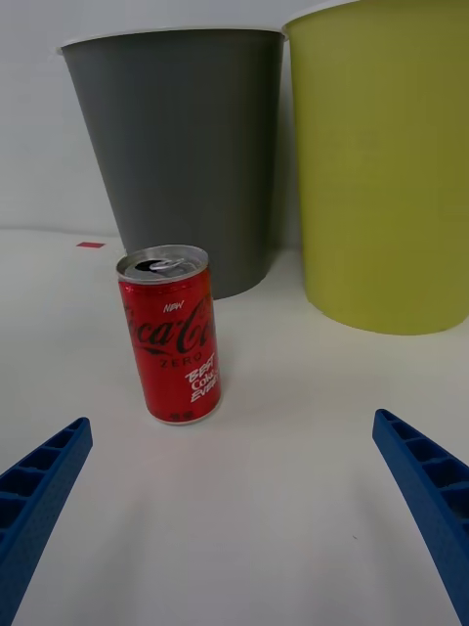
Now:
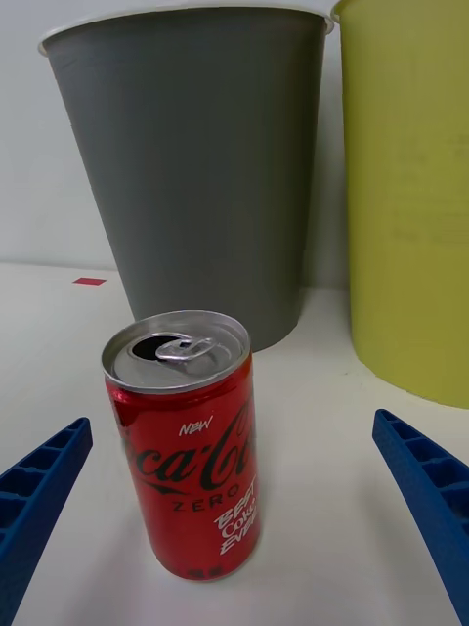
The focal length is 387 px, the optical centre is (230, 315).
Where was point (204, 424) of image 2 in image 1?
[179, 305]
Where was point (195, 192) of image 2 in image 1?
[180, 166]
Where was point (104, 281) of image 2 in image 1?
[102, 245]
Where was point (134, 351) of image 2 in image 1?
[136, 267]
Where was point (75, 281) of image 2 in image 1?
[79, 244]
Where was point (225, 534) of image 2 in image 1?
[193, 387]
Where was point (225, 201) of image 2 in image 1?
[202, 174]
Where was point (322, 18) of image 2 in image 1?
[278, 33]
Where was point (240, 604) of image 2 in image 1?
[204, 435]
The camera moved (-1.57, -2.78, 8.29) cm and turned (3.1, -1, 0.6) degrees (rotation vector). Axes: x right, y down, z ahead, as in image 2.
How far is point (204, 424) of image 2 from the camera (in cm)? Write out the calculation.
In image 1: (179, 305)
Lens distortion: small
Corrected for the turn = (179, 305) rotated by (-3.1, 1, -0.6) degrees = (186, 326)
Disparity in y = 326 - 424 = -98 px
Pixels from centre = 326 - 315 = 11 px
Depth = (focal length * move down - pixels from centre * move ahead) / disparity = (387 * (-2.78) - 11 * 8.29) / (-98) = (-1075.86 - 91.19) / (-98) = -1167.05 / (-98) = 11.9 cm
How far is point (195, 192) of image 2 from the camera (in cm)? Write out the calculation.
In image 1: (180, 166)
Lens distortion: small
Corrected for the turn = (180, 166) rotated by (-3.1, 1, -0.6) degrees = (186, 190)
Disparity in x = 186 - 195 = -9 px, too small to triangulate
Estimated depth ≈ 24.5 cm
